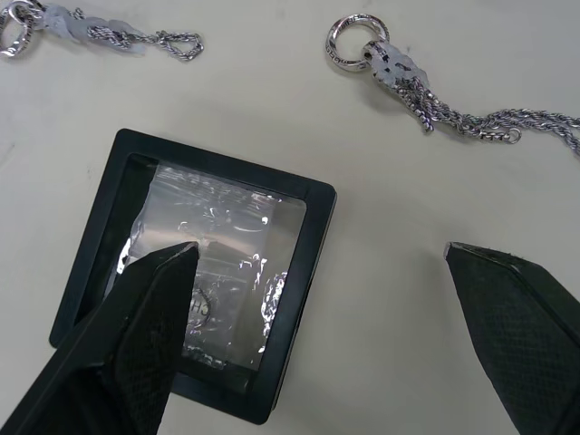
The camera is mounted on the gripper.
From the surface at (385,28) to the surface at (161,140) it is 80 mm.
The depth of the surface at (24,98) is 129 mm.
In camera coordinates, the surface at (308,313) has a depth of 110 mm.
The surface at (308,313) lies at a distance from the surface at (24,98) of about 128 mm.
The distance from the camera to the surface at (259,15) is 122 mm.
